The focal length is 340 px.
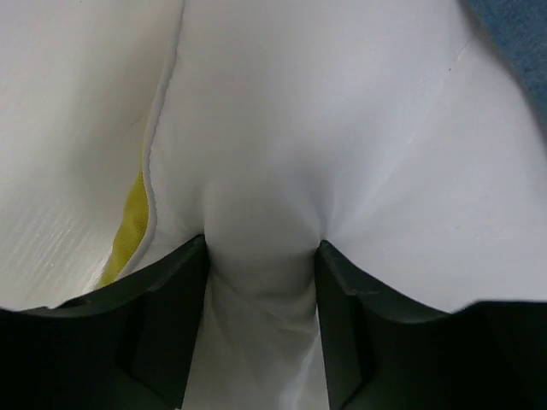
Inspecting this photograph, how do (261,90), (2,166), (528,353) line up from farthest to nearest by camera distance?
(2,166)
(261,90)
(528,353)

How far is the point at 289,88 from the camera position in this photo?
0.419 ft

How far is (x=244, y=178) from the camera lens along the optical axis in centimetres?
12.6

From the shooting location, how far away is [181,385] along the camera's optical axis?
11.3 cm

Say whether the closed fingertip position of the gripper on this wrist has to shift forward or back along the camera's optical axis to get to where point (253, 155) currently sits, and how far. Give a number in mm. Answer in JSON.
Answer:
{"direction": "back", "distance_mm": 23}

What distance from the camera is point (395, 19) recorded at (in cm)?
14.1

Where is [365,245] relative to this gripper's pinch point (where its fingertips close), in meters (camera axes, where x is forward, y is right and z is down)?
(0.017, 0.052, 0.002)

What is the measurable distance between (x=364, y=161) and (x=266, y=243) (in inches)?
2.19

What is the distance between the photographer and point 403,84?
0.150m

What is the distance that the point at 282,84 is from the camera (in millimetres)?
127

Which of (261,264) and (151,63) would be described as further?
(151,63)

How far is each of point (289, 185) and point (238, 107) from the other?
0.119 ft

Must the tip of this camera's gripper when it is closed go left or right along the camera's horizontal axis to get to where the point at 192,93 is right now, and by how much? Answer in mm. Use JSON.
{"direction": "left", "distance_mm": 26}

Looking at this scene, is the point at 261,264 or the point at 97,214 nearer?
the point at 261,264

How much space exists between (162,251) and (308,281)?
61 mm

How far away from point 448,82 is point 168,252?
15.7cm

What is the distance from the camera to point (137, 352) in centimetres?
7.6

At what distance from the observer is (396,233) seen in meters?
0.170

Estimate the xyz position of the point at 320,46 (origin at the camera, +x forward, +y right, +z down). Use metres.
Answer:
(0.131, 0.019, -0.063)

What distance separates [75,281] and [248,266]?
0.355ft

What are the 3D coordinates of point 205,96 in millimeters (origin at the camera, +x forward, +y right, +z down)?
(133, -27, -44)

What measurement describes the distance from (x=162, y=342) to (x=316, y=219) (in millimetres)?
70

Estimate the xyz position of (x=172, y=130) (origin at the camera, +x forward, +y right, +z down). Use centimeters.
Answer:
(13.8, -4.2, -3.2)

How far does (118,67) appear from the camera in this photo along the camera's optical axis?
0.546ft

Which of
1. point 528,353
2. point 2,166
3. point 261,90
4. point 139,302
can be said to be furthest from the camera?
point 2,166

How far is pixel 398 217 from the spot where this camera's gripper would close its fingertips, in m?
0.073

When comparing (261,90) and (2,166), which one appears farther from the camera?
(2,166)
